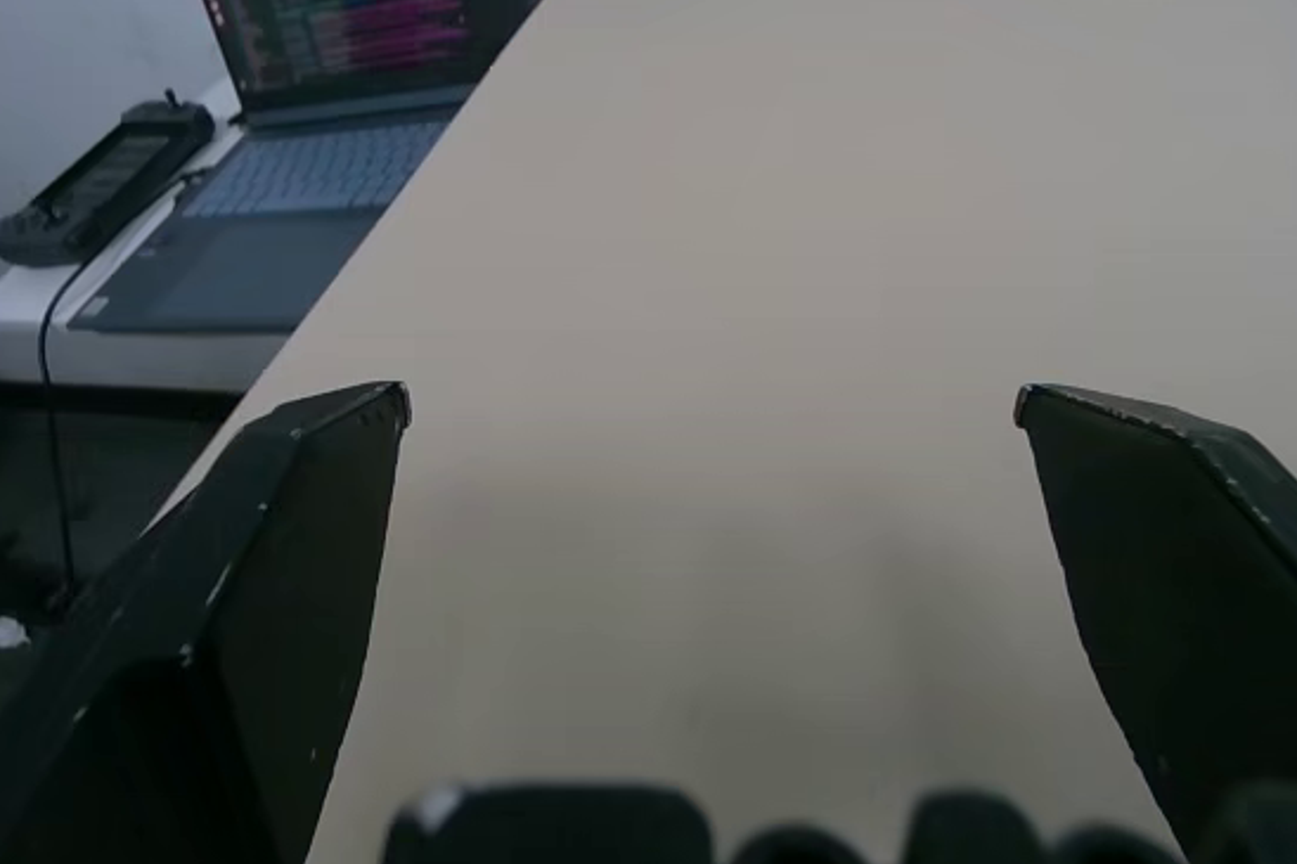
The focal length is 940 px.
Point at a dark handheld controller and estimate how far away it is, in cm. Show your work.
Pixel: (110, 181)
Endpoints: (16, 263), (199, 107)
Size in pixels = sqrt((199 - 16)^2 + (263 - 107)^2) = 240 px
Actual size ≈ 21.0 cm
Distance from the camera = focal length * actual size / size in pixels = 940 * 21.0 / 240 = 82.2 cm
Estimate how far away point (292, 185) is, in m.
0.779
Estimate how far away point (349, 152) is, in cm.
79.4
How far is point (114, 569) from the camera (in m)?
0.065
